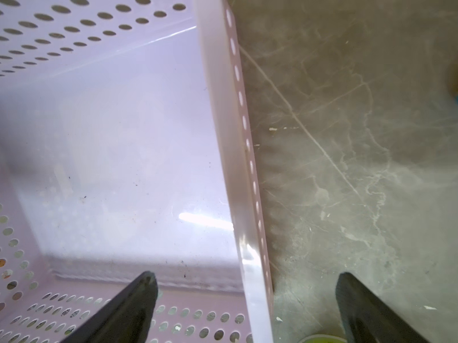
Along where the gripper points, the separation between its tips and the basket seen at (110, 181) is 0.119 meters.
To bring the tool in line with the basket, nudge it left.
